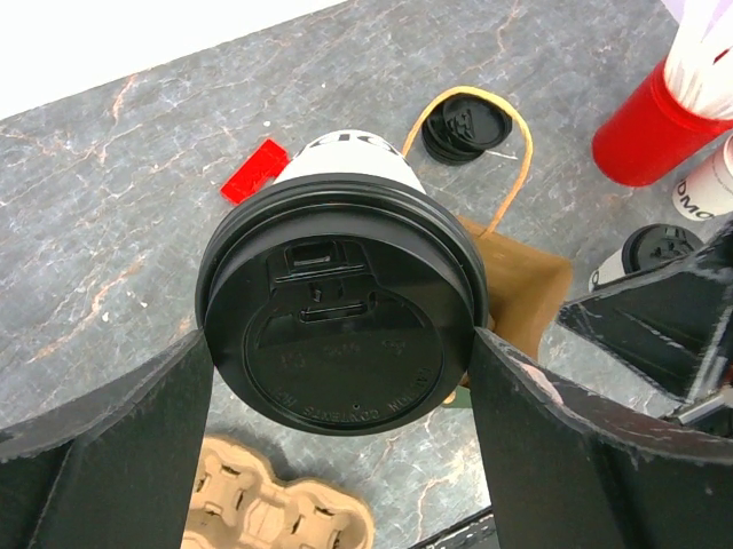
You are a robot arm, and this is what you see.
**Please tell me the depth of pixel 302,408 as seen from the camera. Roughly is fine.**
approx. 15 cm

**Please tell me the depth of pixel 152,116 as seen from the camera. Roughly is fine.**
approx. 66 cm

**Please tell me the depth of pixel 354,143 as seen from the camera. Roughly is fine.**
approx. 19 cm

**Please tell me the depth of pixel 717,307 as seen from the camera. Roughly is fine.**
approx. 22 cm

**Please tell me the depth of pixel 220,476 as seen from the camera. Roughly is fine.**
approx. 51 cm

